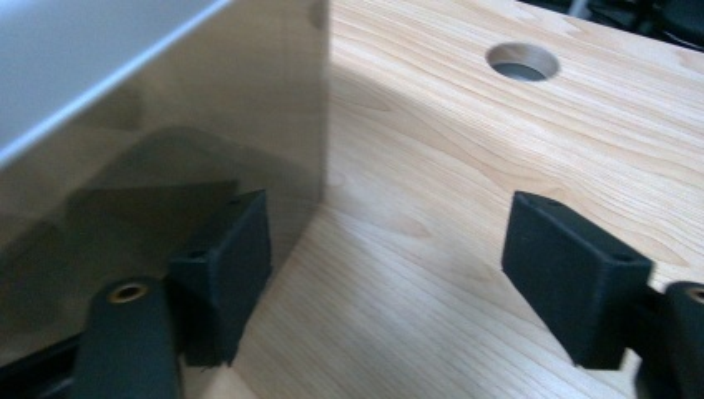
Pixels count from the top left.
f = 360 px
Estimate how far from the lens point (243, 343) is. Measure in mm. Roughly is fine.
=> 141
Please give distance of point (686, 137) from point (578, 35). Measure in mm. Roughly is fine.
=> 115
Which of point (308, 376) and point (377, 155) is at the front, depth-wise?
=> point (308, 376)
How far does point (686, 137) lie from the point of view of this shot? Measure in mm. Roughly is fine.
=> 204
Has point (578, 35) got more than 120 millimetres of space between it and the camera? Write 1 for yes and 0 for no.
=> 1
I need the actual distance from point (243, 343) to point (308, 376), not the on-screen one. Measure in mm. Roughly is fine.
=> 29
